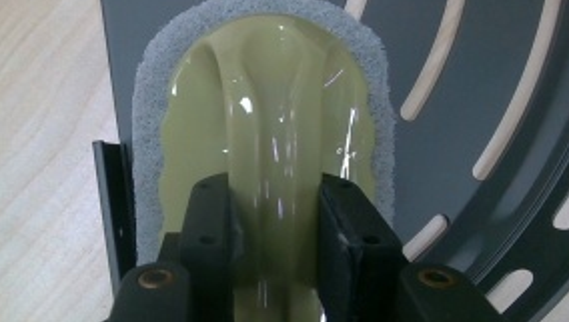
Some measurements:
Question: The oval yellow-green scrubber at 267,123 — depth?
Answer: 94 millimetres

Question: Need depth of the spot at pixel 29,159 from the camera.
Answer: 165 millimetres

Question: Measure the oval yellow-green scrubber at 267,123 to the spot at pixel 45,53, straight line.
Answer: 121 millimetres

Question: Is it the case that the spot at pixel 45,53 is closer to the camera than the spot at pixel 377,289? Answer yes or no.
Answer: no

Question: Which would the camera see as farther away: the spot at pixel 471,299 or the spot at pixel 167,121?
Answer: the spot at pixel 167,121

